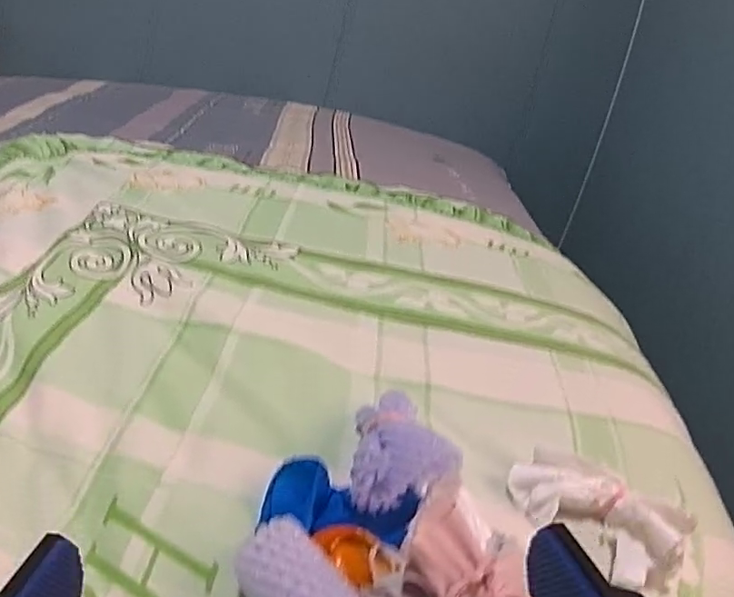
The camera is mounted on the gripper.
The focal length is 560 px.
Given the point at <282, 339> and the point at <77, 14>, return the one closer to the camera.
=> The point at <282, 339>
Given the point at <500, 175> and the point at <671, 196>, return the one closer to the camera.
=> The point at <671, 196>
Given the point at <285, 94> and the point at <16, 113>, return the one closer to the camera.
=> The point at <16, 113>
What is the distance between the camera and the point at <594, 154>, in metres?
=> 1.67m
How much is the distance from the point at <16, 113> to the point at <594, 154>, in metres?
=> 1.66m
Say how far the point at <285, 94> is from the point at <671, 196>. (in metres)
=> 1.13m
